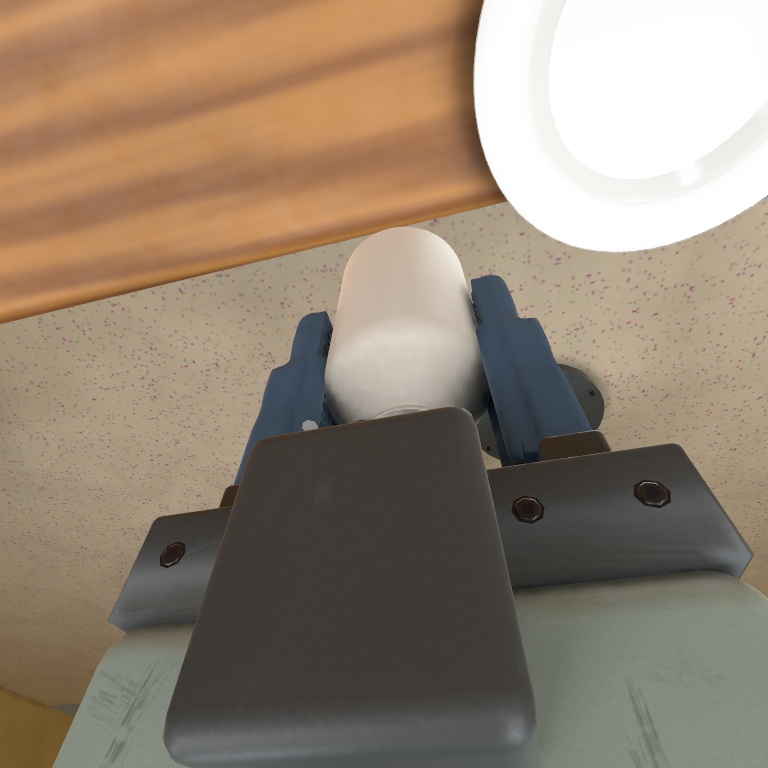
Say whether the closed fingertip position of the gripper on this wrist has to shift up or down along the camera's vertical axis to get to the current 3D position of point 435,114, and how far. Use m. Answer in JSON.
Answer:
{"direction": "up", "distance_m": 0.171}

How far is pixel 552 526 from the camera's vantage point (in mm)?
63

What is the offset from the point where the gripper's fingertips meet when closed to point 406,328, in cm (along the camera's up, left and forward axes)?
(-0.6, 0.2, -4.6)

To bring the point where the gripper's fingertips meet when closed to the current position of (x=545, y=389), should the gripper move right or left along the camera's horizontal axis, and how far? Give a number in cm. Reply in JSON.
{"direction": "right", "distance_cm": 2.9}

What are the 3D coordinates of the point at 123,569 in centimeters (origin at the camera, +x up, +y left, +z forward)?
(-104.9, 147.3, 244.3)

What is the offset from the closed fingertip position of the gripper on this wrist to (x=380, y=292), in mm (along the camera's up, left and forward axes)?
(6, 9, -30)

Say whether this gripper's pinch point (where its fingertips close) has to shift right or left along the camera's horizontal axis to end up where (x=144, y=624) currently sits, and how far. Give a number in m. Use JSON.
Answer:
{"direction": "left", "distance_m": 0.046}

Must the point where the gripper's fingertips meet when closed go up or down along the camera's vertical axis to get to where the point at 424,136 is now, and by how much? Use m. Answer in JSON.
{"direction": "up", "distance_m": 0.160}

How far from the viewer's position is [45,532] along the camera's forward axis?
220.9cm

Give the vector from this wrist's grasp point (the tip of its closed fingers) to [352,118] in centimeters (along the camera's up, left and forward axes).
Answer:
(16.9, 3.0, 15.1)

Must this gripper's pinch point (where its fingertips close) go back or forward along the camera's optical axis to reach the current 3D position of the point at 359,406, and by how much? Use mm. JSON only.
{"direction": "back", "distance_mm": 44}

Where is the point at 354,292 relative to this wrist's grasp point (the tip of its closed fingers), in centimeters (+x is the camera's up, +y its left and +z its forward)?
(0.9, 1.7, -1.9)

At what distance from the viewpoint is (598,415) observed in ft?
5.204

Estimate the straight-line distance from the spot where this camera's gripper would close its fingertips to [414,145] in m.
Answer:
0.225

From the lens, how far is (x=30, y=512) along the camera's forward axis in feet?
6.884

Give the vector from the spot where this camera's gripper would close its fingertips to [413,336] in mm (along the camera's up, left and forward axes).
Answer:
(-8, 0, -46)

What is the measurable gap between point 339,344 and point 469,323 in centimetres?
3.8

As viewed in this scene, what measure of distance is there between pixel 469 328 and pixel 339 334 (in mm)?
37

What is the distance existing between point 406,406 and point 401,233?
0.267ft

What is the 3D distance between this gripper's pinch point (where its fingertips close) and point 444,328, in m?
0.045
